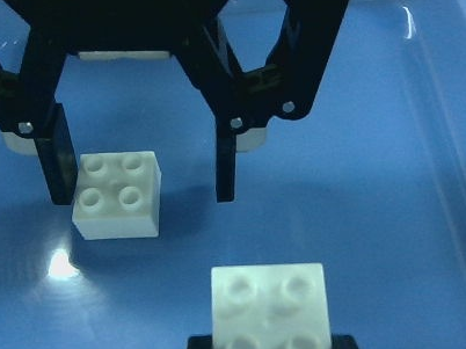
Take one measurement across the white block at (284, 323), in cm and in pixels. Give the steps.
Real span ≈ 3.1 cm
Edges: (213, 327), (328, 322)
Apparent span = √((328 − 213)² + (327 − 322)²) = 115 px
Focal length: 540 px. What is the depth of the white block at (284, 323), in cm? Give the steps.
Depth = focal length × real span ÷ apparent span = 540 × 3.1 ÷ 115 = 14.6 cm
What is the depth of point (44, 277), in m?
0.224
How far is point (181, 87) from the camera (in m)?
0.272
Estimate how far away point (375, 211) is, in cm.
23.1
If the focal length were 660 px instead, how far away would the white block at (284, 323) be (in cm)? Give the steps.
Depth = focal length × real span ÷ apparent span = 660 × 3.1 ÷ 115 = 17.8 cm
